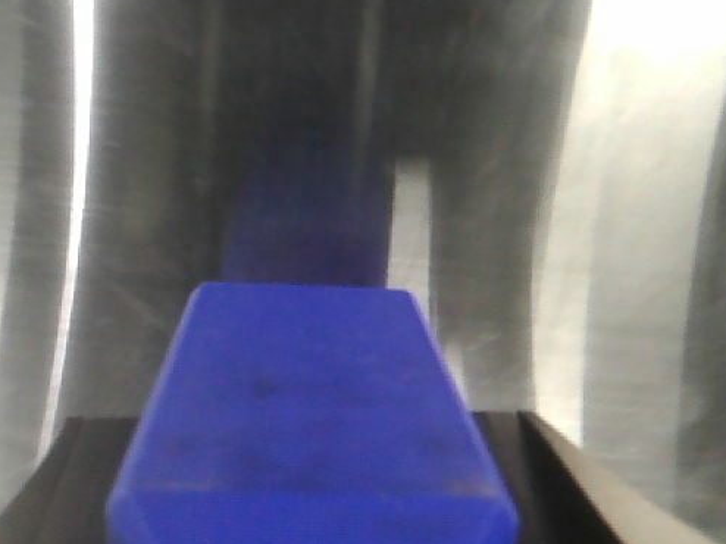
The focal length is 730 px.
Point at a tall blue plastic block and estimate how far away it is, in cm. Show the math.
Position in the image: (309, 496)
Opposite edges: (124, 463), (493, 463)
Span in the image = 493 − 124 = 369 px
Actual span ≈ 3.7 cm
Distance = focal length × actual span / span in the image = 730 × 3.7 / 369 = 7.3 cm
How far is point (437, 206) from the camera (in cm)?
15.9
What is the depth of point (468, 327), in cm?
16.5
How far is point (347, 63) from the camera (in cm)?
15.1
